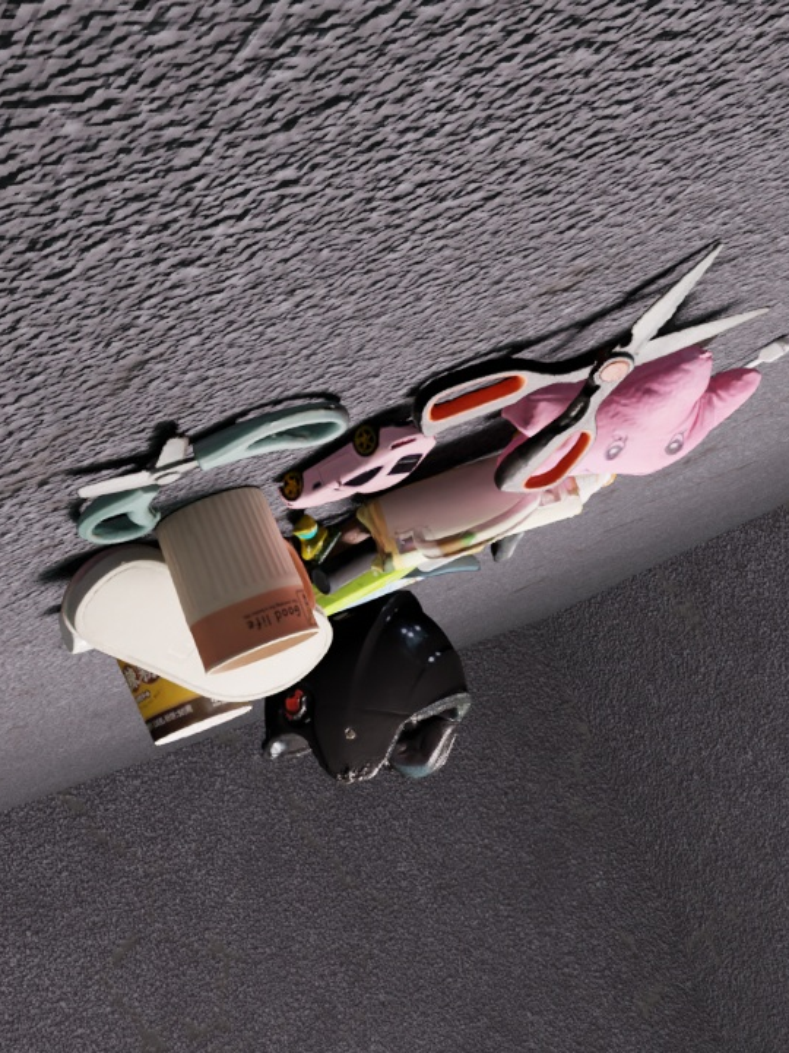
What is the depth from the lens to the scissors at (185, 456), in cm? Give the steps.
Edge pixels: (75, 528), (333, 397)
Physical size parallel to the image plane ≈ 16.8 cm
Size in pixels = √((333 - 75)² + (528 - 397)²) = 289 px
Focal length ≈ 1340 px
Depth = focal length · physical size / size in pixels = 1340 · 16.8 / 289 = 77.9 cm
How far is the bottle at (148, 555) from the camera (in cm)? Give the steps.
Edge pixels: (61, 616), (308, 589)
Physical size parallel to the image plane ≈ 19.9 cm
Size in pixels = √((308 - 61)² + (616 - 589)²) = 248 px
Depth = focal length · physical size / size in pixels = 1340 · 19.9 / 248 = 107.5 cm
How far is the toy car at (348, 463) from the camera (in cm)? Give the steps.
Edge pixels: (290, 508), (416, 427)
Physical size parallel to the image plane ≈ 10.0 cm
Size in pixels = √((416 - 290)² + (508 - 427)²) = 150 px
Depth = focal length · physical size / size in pixels = 1340 · 10.0 / 150 = 89.3 cm
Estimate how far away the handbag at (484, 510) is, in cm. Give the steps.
Edge pixels: (378, 552), (576, 483)
Physical size parallel to the image plane ≈ 16.1 cm
Size in pixels = √((576 - 378)² + (552 - 483)²) = 210 px
Depth = focal length · physical size / size in pixels = 1340 · 16.1 / 210 = 102.7 cm
